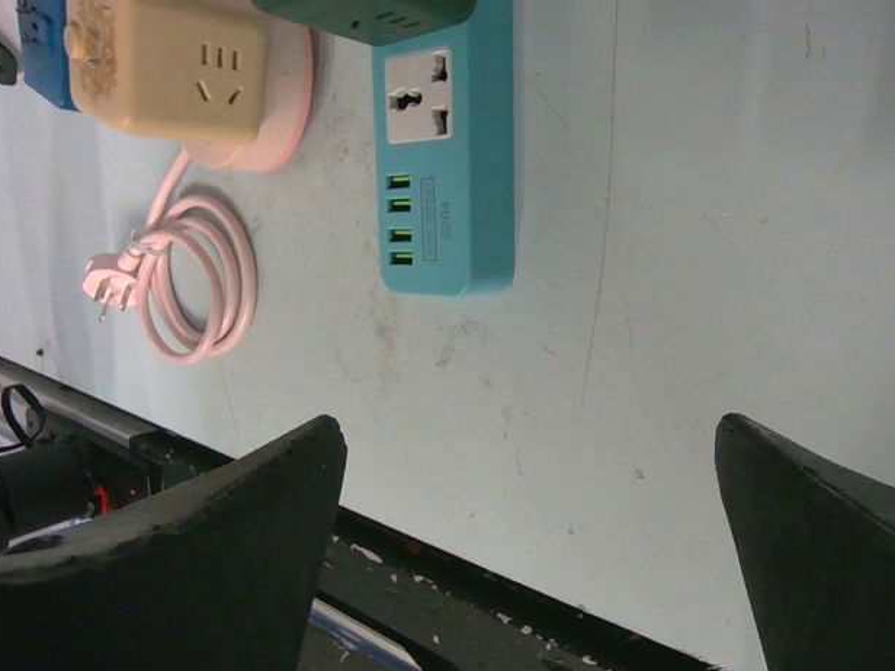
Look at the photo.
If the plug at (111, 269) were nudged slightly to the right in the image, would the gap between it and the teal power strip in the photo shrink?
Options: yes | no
yes
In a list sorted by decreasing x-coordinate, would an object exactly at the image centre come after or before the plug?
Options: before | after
before
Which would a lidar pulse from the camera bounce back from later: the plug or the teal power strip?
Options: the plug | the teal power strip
the plug
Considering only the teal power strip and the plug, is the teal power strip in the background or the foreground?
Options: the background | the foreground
the foreground
